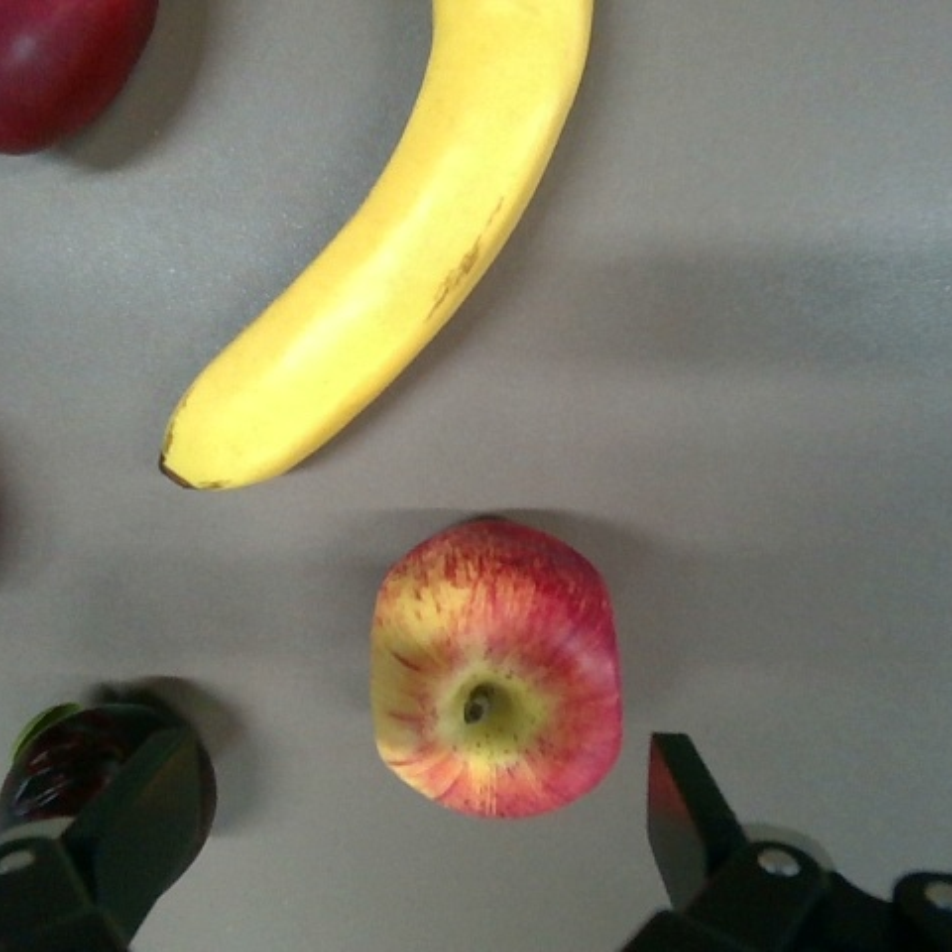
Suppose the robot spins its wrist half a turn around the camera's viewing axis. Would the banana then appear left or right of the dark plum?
left
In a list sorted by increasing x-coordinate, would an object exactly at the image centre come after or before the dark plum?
after
